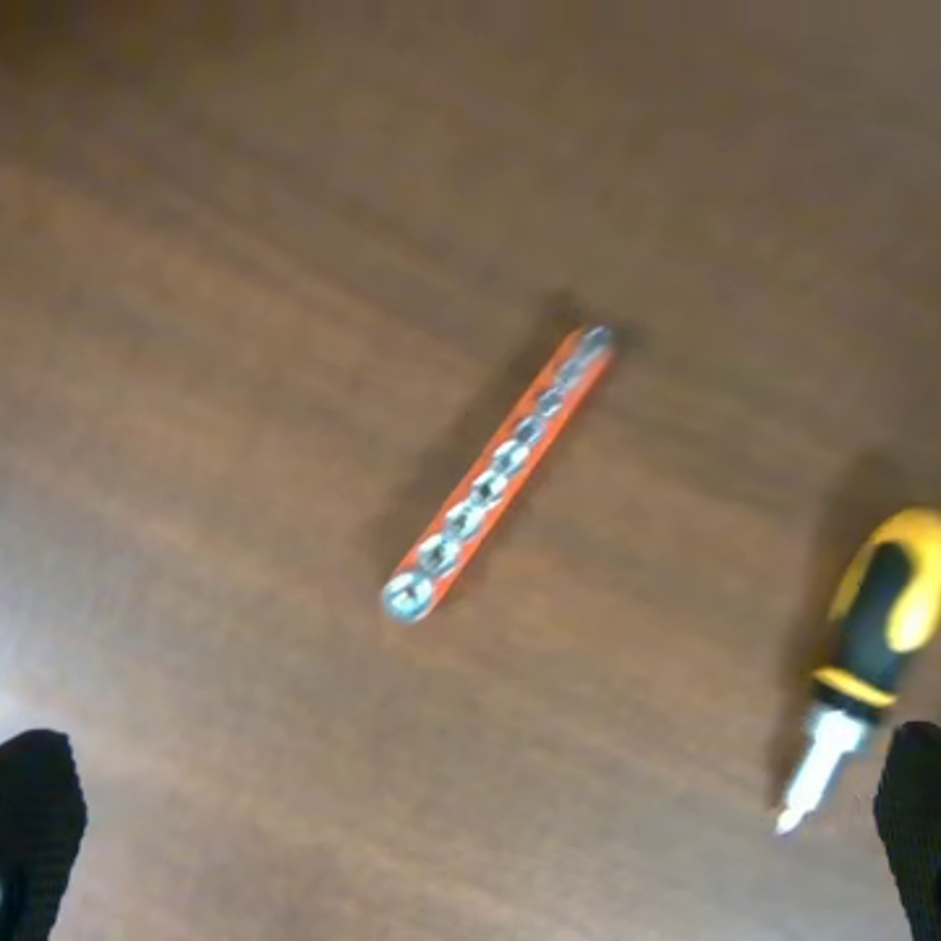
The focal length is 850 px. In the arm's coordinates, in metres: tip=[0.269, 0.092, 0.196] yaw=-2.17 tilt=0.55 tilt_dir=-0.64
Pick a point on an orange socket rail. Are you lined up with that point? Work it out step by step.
Orange socket rail: pixel (435, 563)
Spot straight below the gripper: (468, 623)
Gap right in the picture ≈ -0.012 m
Gap up in the picture ≈ 0.022 m
Picture right, in the arm's axes = (cos(yaw), sin(yaw)) = (cos(-2.17), sin(-2.17)) = (-0.564, -0.826)
Picture up, in the arm's axes = (-sin(yaw), cos(yaw)) = (0.826, -0.564)
Move = gap right × picture right + gap up × picture up = -0.012 × (-0.564, -0.826) + 0.022 × (0.826, -0.564) = (0.025, -0.002) m
Goal = tip + move = (0.269, 0.092) + (0.025, -0.002) = (0.294, 0.090) m
Distance to move = √(0.025² + (-0.002)²) = 0.025 m
Lined up (within 0.02 m)? 0.025 ≥ 0.02, so no
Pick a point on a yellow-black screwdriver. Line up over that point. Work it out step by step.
Yellow-black screwdriver: pixel (897, 578)
Spot straight below the gripper: (468, 623)
Gap right in the picture ≈ 0.142 m
Gap up in the picture ≈ 0.018 m
Picture right, in the arm's axes = (cos(yaw), sin(yaw)) = (cos(-2.17), sin(-2.17)) = (-0.564, -0.826)
Picture up, in the arm's axes = (-sin(yaw), cos(yaw)) = (0.826, -0.564)
Move = gap right × picture right + gap up × picture up = 0.142 × (-0.564, -0.826) + 0.018 × (0.826, -0.564) = (-0.065, -0.127) m
Goal = tip + move = (0.269, 0.092) + (-0.065, -0.127) = (0.204, -0.035) m
Distance to move = √((-0.065)² + (-0.127)²) = 0.143 m
Lined up to begin with (within 0.02 m)? 0.143 ≥ 0.02, so no
